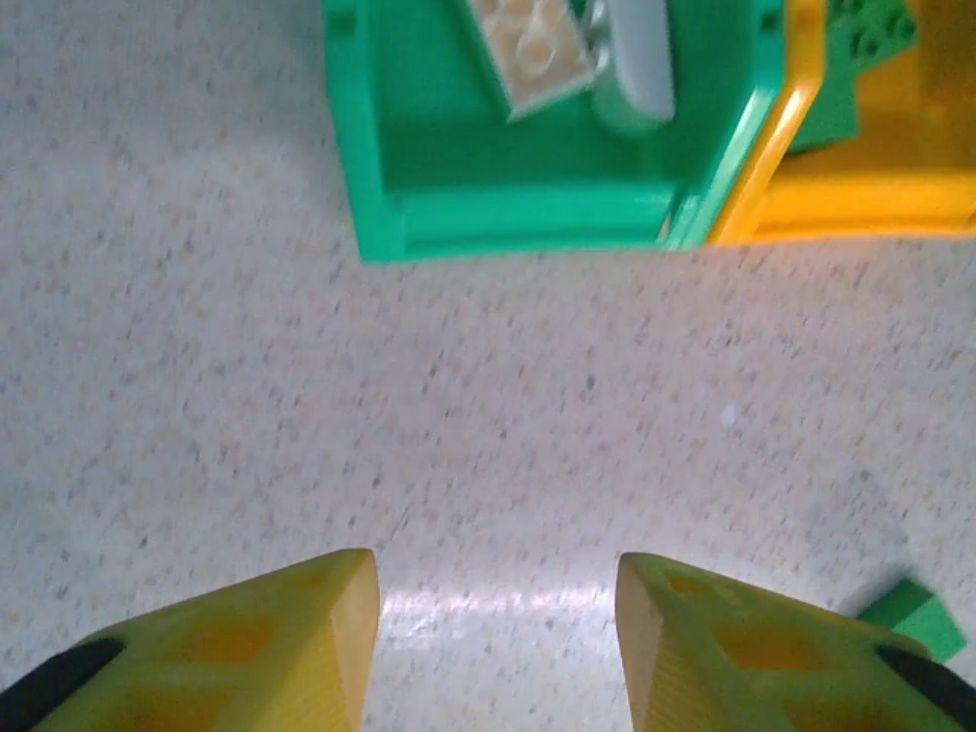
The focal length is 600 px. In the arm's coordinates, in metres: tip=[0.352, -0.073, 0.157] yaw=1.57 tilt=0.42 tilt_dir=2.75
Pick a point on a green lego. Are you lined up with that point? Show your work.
Green lego: at (909, 610)
Spot straight below the gripper: (437, 420)
Gap right in the picture: about 0.207 m
Gap up in the picture: about -0.090 m
Picture right, in the arm's axes = (cos(yaw), sin(yaw)) = (cos(1.57), sin(1.57)) = (0.001, 1.000)
Picture up, in the arm's axes = (-sin(yaw), cos(yaw)) = (-1.000, 0.001)
Move = gap right * picture right + gap up * picture up = 0.207 * (0.001, 1.000) + (-0.090) * (-1.000, 0.001) = (0.090, 0.207) m
Goal = tip + move = (0.352, -0.073) + (0.090, 0.207) = (0.442, 0.134) m
Distance to move = sqrt(0.090^2 + 0.207^2) = 0.226 m
Lined up (within 0.02 m)? 0.226 >= 0.02, so no
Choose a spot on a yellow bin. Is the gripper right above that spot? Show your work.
Yellow bin: at (903, 179)
Spot straight below the gripper: (437, 420)
Gap right in the picture: about 0.158 m
Gap up in the picture: about 0.088 m
Picture right, in the arm's axes = (cos(yaw), sin(yaw)) = (cos(1.57), sin(1.57)) = (0.001, 1.000)
Picture up, in the arm's axes = (-sin(yaw), cos(yaw)) = (-1.000, 0.001)
Move = gap right * picture right + gap up * picture up = 0.158 * (0.001, 1.000) + 0.088 * (-1.000, 0.001) = (-0.088, 0.158) m
Goal = tip + move = (0.352, -0.073) + (-0.088, 0.158) = (0.264, 0.085) m
Distance to move = sqrt((-0.088)^2 + 0.158^2) = 0.181 m
Lined up (within 0.02 m)? 0.181 >= 0.02, so no
